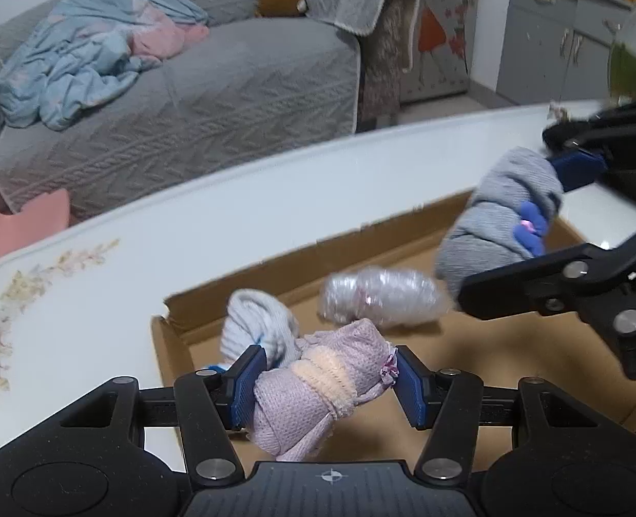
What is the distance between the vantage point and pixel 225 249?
0.348m

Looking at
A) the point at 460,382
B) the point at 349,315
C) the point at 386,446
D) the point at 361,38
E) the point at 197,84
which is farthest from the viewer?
the point at 361,38

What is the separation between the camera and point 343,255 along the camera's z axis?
0.295 m

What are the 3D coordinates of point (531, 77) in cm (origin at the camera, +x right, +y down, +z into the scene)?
(84.6, -73.5, 125.0)

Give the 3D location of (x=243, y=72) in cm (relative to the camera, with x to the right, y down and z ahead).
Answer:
(-21.0, -51.4, 96.5)

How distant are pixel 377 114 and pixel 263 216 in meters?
1.056

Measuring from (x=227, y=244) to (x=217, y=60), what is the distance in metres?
0.865

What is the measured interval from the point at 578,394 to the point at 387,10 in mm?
1166

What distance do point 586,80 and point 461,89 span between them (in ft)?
2.113

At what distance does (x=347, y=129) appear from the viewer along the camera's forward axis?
1.219 metres

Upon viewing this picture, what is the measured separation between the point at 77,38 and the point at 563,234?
1.295 m

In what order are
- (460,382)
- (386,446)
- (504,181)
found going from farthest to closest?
(386,446) → (504,181) → (460,382)

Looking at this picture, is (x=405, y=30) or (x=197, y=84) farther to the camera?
(x=405, y=30)

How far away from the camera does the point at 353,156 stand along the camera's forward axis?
43.9 cm

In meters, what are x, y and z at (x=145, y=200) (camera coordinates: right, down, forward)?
(-0.198, -0.067, 0.407)

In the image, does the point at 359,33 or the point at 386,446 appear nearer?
the point at 386,446

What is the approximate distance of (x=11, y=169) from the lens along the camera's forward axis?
0.785 meters

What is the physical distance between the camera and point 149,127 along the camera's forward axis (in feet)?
3.045

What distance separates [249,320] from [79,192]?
976 millimetres

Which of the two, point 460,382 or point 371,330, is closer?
point 460,382

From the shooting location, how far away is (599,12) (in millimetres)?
827

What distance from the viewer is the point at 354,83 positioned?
1119 mm

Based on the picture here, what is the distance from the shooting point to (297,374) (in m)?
0.132
